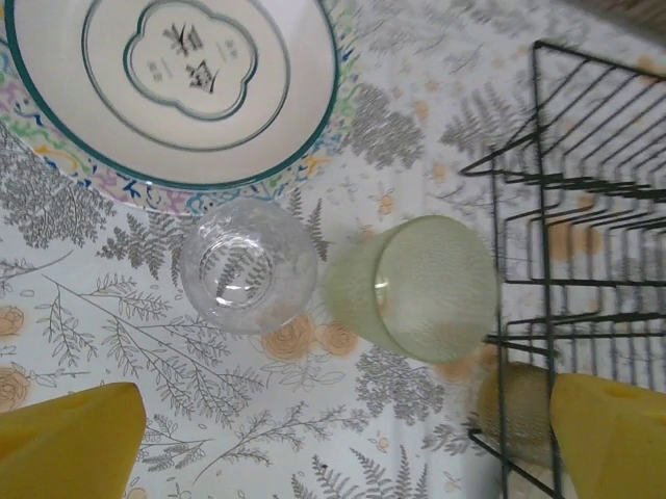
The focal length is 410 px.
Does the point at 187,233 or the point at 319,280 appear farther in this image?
the point at 319,280

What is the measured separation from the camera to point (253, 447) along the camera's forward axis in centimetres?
28.2

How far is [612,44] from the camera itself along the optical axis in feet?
1.544

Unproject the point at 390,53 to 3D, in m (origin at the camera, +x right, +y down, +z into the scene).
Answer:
(0.048, -0.175, 0.359)

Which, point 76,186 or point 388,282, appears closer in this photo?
point 388,282

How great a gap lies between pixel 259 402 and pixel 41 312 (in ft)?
0.496

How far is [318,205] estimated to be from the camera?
32.0cm

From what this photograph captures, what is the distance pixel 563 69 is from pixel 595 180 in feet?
0.416

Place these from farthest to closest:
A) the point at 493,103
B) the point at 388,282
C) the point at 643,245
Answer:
1. the point at 643,245
2. the point at 493,103
3. the point at 388,282

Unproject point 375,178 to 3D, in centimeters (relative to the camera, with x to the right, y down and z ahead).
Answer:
(3.2, -6.0, 34.0)

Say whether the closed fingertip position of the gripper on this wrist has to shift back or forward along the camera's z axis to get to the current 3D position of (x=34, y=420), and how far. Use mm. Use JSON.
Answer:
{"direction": "back", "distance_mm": 20}

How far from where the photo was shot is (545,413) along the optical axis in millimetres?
269

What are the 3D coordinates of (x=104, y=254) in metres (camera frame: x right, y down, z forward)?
(-0.152, 0.003, 0.263)

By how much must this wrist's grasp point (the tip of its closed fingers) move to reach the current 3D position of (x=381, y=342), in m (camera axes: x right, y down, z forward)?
(0.023, 0.017, 0.132)

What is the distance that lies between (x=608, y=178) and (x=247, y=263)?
0.402 meters

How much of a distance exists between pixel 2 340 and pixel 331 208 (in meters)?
0.230

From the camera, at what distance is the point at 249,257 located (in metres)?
0.295

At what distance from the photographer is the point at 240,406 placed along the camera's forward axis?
0.926ft

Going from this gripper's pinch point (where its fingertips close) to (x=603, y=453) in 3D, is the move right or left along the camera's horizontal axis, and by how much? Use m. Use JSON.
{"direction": "right", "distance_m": 0.048}

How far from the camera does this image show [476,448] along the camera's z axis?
34.5cm

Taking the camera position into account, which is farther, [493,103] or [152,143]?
[493,103]

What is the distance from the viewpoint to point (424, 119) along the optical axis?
0.364m

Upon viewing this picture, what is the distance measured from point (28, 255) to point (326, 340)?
20.4 centimetres

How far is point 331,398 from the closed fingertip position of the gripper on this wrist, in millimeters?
226

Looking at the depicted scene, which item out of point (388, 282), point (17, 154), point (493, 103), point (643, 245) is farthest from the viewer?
point (643, 245)

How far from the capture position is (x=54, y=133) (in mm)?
240
